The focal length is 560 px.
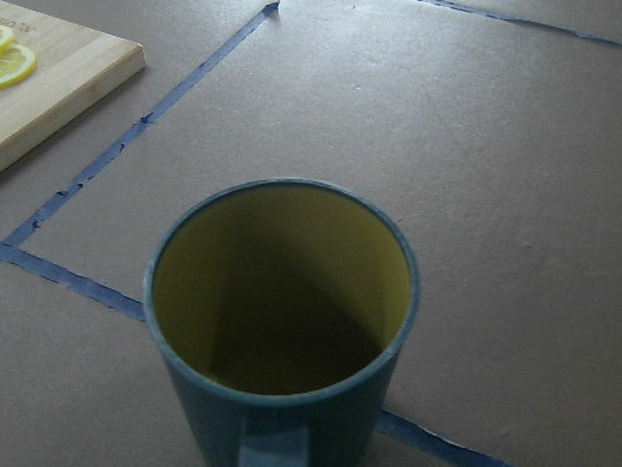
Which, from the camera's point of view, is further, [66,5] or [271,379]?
[66,5]

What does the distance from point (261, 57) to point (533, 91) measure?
0.207 metres

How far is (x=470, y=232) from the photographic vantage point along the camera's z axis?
31.4cm

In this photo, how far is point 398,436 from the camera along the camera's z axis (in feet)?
0.763

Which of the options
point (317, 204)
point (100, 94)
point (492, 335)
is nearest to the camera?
point (317, 204)

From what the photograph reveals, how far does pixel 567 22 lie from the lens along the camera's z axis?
1.608ft

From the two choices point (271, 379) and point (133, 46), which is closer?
point (271, 379)

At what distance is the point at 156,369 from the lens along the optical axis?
0.252 metres

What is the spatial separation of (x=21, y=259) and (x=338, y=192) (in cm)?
18.9

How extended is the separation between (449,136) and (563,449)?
0.691 feet

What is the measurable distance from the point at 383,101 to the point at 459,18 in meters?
0.152

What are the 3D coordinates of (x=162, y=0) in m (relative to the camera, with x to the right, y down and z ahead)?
(-0.130, -0.205, 0.489)

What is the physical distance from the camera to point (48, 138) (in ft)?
1.172

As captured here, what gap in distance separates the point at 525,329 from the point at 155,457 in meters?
0.178

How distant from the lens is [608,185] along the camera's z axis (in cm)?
34.5

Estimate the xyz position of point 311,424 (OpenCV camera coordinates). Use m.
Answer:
(0.000, 0.054, 0.158)

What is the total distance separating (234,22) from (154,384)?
32.9cm

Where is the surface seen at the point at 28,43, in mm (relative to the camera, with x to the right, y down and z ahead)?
(-207, -139, 406)

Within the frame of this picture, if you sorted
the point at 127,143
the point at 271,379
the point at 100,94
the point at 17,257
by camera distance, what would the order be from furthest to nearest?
the point at 100,94 → the point at 127,143 → the point at 17,257 → the point at 271,379

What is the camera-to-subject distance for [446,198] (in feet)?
1.091

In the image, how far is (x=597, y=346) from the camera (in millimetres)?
266

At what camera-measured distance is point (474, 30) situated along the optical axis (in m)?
0.474
